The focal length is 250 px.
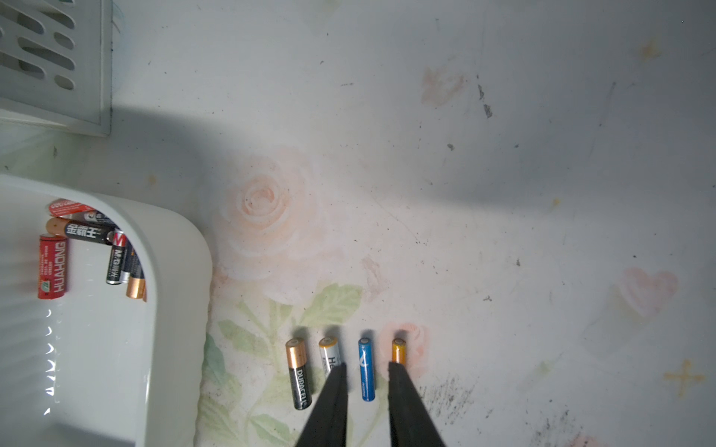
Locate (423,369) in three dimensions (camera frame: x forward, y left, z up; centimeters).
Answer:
(19.4, -5.0, -10.1)

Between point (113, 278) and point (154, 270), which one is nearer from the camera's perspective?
point (154, 270)

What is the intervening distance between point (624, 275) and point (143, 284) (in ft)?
1.16

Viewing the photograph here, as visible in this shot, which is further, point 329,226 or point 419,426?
point 329,226

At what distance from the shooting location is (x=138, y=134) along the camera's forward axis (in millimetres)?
196

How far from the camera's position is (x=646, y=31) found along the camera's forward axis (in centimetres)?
16.1

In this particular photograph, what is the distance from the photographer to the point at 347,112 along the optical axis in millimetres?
182

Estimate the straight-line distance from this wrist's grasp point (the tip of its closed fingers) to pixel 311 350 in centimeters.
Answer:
11.8

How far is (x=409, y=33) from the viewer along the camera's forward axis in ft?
0.57

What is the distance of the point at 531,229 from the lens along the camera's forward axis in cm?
17.8

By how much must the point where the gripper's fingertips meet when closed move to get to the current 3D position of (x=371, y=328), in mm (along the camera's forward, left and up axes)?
(99, -9, -21)

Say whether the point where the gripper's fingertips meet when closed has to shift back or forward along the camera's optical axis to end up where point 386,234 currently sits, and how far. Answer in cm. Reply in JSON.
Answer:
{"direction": "forward", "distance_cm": 9.2}

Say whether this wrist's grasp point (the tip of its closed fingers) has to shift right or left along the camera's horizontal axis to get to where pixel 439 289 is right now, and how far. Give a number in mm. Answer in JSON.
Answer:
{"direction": "right", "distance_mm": 59}

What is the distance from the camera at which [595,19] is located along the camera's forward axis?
16.3 cm

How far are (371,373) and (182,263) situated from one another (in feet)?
0.49

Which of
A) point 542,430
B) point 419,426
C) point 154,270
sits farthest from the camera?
point 542,430

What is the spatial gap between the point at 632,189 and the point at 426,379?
0.627ft

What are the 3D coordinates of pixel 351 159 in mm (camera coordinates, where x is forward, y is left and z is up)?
(184, 5, 48)

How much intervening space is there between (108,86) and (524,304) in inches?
13.68

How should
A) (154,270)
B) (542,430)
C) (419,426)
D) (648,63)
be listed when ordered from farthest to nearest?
(542,430) → (648,63) → (154,270) → (419,426)

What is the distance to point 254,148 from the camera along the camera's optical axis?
7.46 inches

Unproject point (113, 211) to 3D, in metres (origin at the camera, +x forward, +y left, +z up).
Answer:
(0.131, 0.129, 0.009)

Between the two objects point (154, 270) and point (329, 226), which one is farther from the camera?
point (329, 226)

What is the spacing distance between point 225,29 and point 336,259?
17.8 centimetres

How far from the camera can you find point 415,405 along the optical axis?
2.79 inches

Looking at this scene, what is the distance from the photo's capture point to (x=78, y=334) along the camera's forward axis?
0.21 m

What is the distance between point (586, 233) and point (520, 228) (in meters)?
0.04
